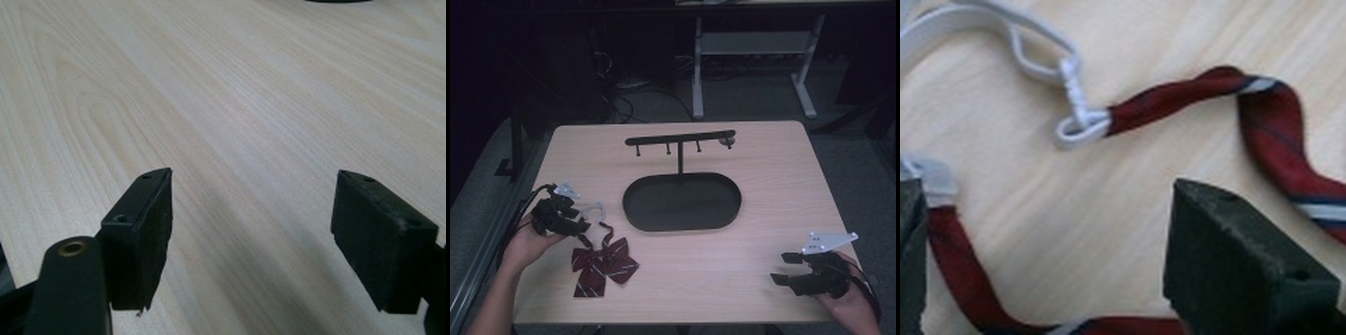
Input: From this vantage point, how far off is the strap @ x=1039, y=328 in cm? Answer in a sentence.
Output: It's about 13.4 centimetres away.
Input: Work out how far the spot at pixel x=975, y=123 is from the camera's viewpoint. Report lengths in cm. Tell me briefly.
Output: Roughly 14.6 centimetres.
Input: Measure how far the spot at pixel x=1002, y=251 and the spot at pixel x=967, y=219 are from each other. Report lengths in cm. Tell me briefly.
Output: About 1.2 centimetres.
